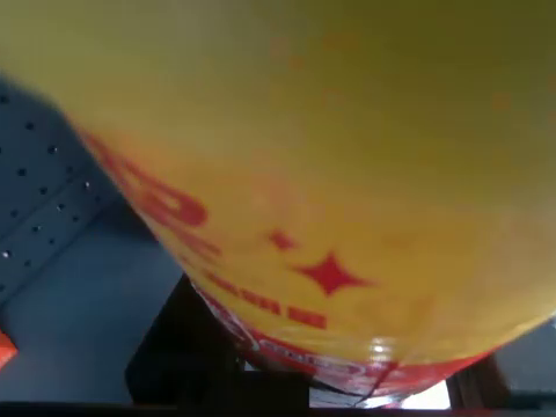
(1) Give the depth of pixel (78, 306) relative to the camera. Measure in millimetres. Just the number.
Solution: 318
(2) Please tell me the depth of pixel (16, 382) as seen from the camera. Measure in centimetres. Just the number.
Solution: 28.9
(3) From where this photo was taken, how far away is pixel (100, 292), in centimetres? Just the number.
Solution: 32.4
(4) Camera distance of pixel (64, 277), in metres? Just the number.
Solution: 0.330
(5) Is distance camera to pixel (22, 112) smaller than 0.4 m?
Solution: Yep
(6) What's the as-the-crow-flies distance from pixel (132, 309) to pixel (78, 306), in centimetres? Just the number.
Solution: 4.4
